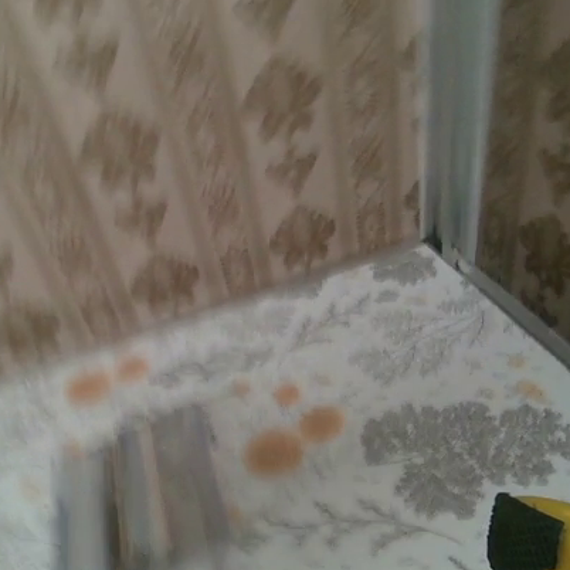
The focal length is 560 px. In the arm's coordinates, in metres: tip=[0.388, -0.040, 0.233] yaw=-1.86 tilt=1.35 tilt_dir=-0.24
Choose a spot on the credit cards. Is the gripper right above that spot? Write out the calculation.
Credit cards: at (136, 508)
Spot straight below the gripper: below the image
Error right in the image ~ -0.100 m
Error up in the image ~ 0.159 m
Image right, in the arm's axes = (cos(yaw), sin(yaw)) = (cos(-1.86), sin(-1.86)) = (-0.285, -0.958)
Image up, in the arm's axes = (-sin(yaw), cos(yaw)) = (0.958, -0.285)
Move = error right * image right + error up * image up = -0.100 * (-0.285, -0.958) + 0.159 * (0.958, -0.285) = (0.181, 0.050) m
Target = tip + move = (0.388, -0.040) + (0.181, 0.050) = (0.569, 0.010) m
Length of the move = sqrt(0.181**2 + 0.050**2) = 0.188 m
Lined up (within 0.02 m)? 0.188 >= 0.02, so no
